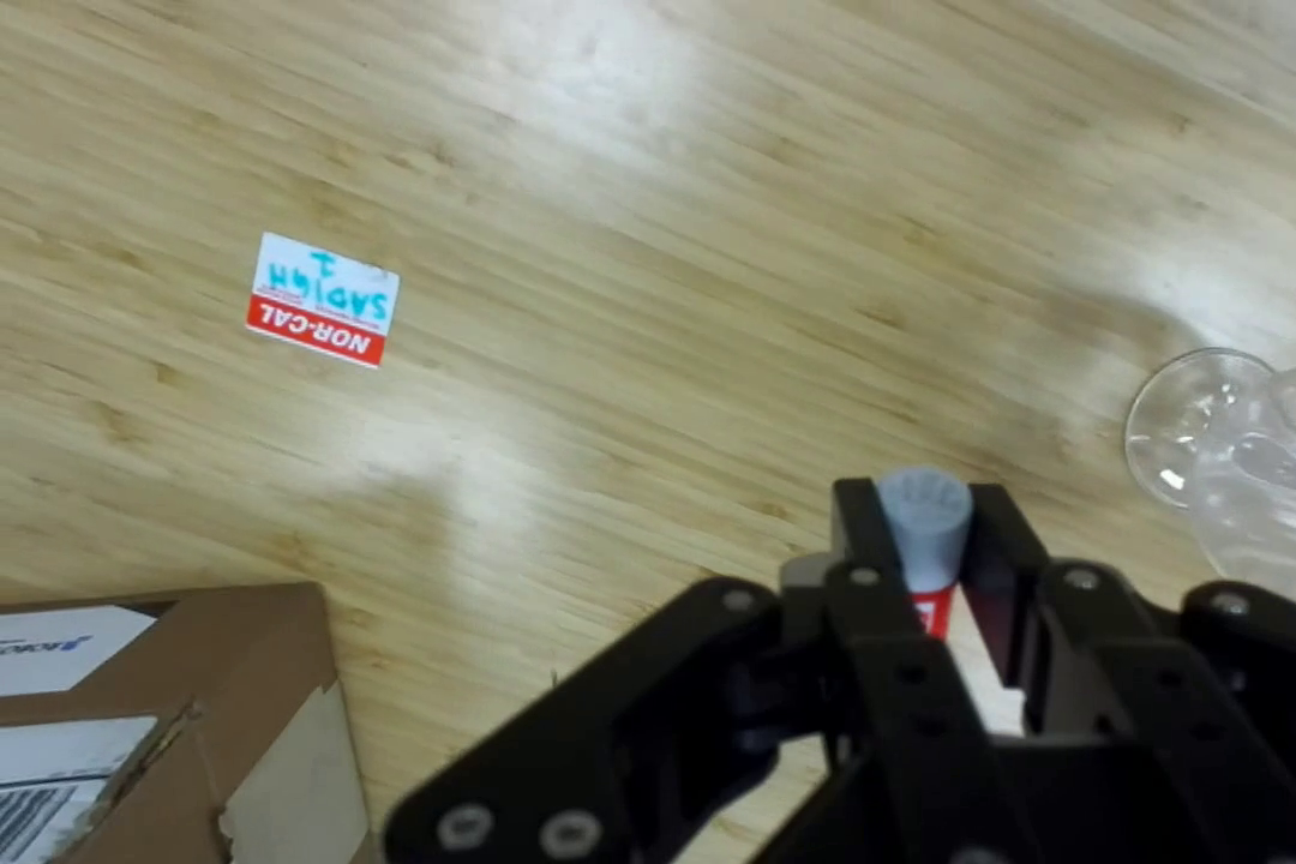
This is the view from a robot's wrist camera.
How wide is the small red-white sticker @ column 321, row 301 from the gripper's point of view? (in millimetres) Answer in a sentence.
From the image, the width of the small red-white sticker @ column 321, row 301 is estimated at 51 millimetres.
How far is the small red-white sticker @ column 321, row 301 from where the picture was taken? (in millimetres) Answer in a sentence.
The camera sees the small red-white sticker @ column 321, row 301 at a depth of 329 millimetres.
